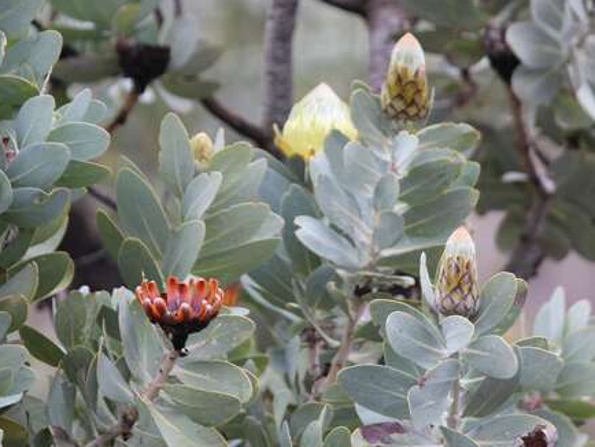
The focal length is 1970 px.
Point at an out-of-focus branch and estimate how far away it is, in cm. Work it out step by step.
Pixel: (540, 203)
Edge pixels: (509, 87), (532, 274)
Span in pixels = √((532 - 509)² + (274 - 87)²) = 188 px
Actual span ≈ 19.2 cm
Depth = focal length × actual span / span in pixels = 1970 × 19.2 / 188 = 201.2 cm
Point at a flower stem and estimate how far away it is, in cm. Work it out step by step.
Pixel: (343, 348)
Edge pixels: (324, 390), (362, 302)
Span in pixels = √((362 - 324)² + (390 - 302)²) = 96 px
Actual span ≈ 6.6 cm
Depth = focal length × actual span / span in pixels = 1970 × 6.6 / 96 = 135.4 cm
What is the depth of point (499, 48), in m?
1.878
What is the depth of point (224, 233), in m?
1.312
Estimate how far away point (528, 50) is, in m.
1.777
